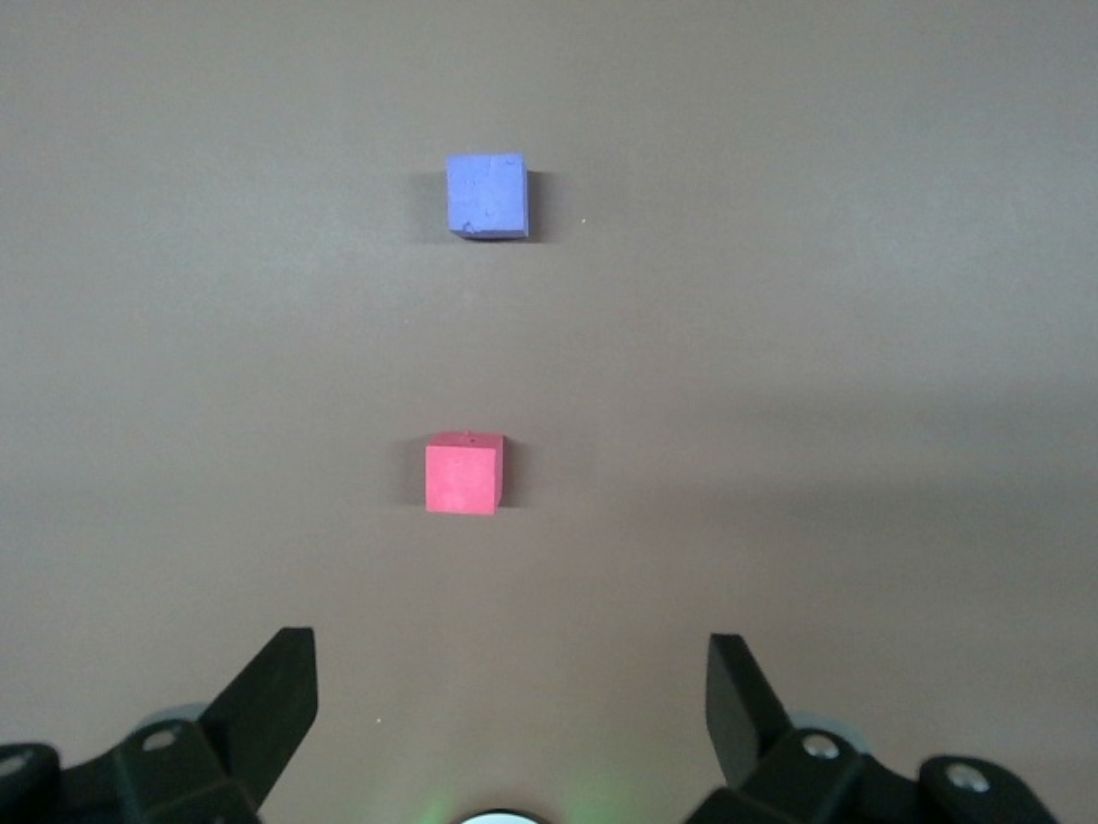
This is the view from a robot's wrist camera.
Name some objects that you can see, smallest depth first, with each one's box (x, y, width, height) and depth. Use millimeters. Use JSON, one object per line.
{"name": "blue cube", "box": [446, 154, 84, 86], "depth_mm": 531}
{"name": "pink cube", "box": [425, 431, 79, 84], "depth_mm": 568}

